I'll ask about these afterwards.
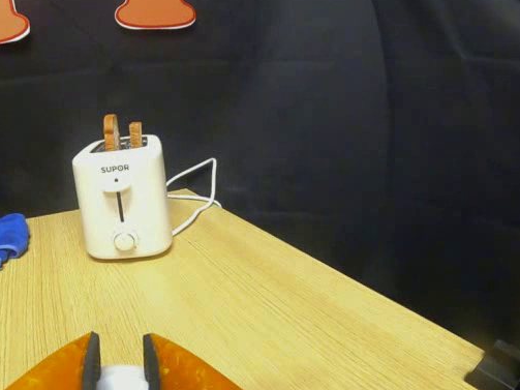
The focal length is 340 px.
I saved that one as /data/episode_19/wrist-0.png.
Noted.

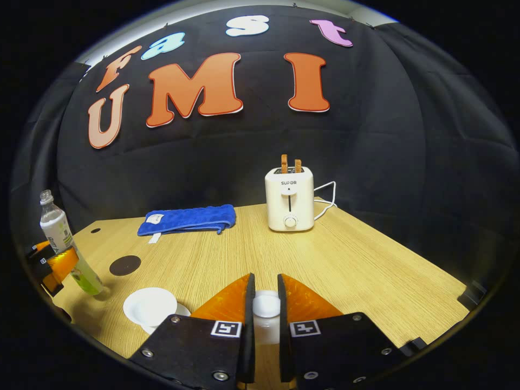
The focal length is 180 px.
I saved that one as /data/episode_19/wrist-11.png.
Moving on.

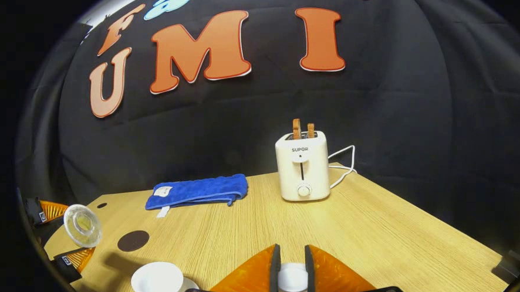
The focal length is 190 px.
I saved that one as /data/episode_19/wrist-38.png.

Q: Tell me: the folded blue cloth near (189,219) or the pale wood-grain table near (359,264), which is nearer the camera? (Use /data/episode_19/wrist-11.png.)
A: pale wood-grain table
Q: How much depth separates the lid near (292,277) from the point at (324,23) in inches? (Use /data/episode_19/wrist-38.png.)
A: 17.1
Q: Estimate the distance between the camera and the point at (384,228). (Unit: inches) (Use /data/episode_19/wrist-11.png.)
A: 23.2
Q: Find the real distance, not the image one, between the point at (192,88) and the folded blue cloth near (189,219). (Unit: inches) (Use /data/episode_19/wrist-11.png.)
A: 22.1
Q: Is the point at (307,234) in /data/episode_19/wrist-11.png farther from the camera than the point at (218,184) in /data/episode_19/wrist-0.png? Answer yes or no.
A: No.
